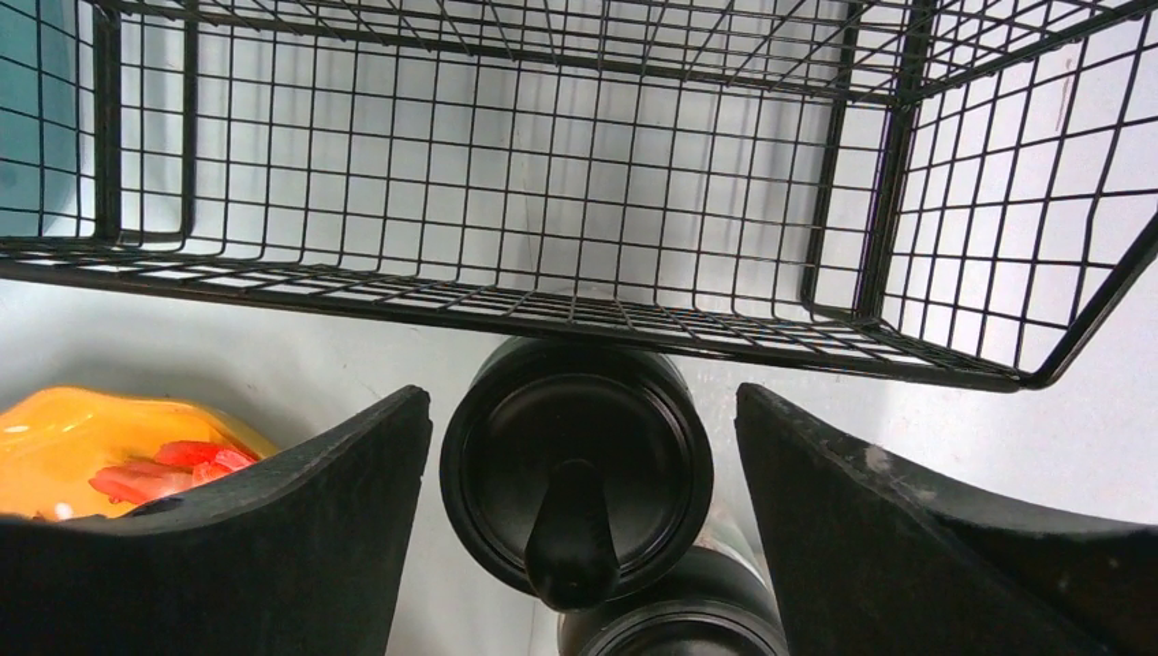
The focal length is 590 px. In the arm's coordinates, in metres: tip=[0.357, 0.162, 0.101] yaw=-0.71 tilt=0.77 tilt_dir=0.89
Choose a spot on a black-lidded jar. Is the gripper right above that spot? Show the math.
Black-lidded jar: pixel (576, 457)
Where the gripper would land: (581, 398)
Offset right in the picture ≈ 0.001 m
Offset up in the picture ≈ -0.007 m
Picture right, in the arm's axes = (cos(yaw), sin(yaw)) = (cos(-0.71), sin(-0.71)) = (0.758, -0.652)
Picture up, in the arm's axes = (-sin(yaw), cos(yaw)) = (0.652, 0.758)
Move = offset right * picture right + offset up * picture up = 0.001 * (0.758, -0.652) + (-0.007) * (0.652, 0.758) = (-0.004, -0.006) m
New position = tip + move = (0.357, 0.162) + (-0.004, -0.006) = (0.353, 0.156) m
Distance to move = sqrt((-0.004)^2 + (-0.006)^2) = 0.007 m
Lined up (within 0.02 m)? 0.007 < 0.02, so yes
